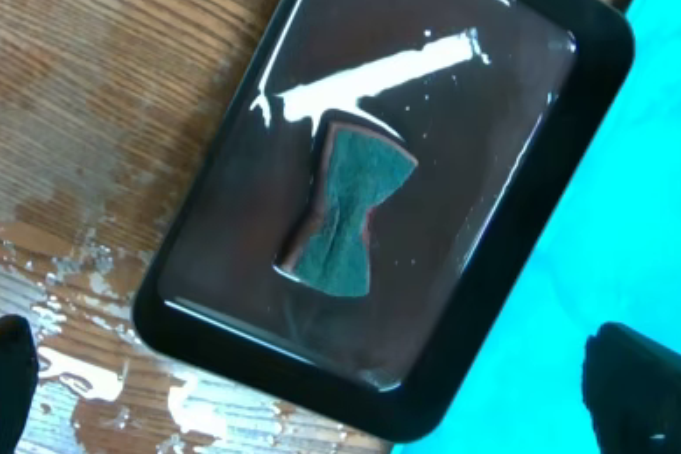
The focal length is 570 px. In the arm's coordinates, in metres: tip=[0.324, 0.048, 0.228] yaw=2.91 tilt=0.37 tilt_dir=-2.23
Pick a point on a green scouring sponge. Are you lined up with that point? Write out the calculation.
Green scouring sponge: pixel (366, 169)
Where the gripper would land: (244, 156)
Offset right in the image ≈ 0.065 m
Offset up in the image ≈ -0.004 m
Image right, in the arm's axes = (cos(yaw), sin(yaw)) = (cos(2.91), sin(2.91)) = (-0.973, 0.230)
Image up, in the arm's axes = (-sin(yaw), cos(yaw)) = (-0.230, -0.973)
Move = offset right * image right + offset up * image up = 0.065 * (-0.973, 0.230) + (-0.004) * (-0.230, -0.973) = (-0.062, 0.019) m
New position = tip + move = (0.324, 0.048) + (-0.062, 0.019) = (0.262, 0.067) m
Length of the move = sqrt((-0.062)^2 + 0.019^2) = 0.065 m
Lined up (within 0.02 m)? 0.065 >= 0.02, so no
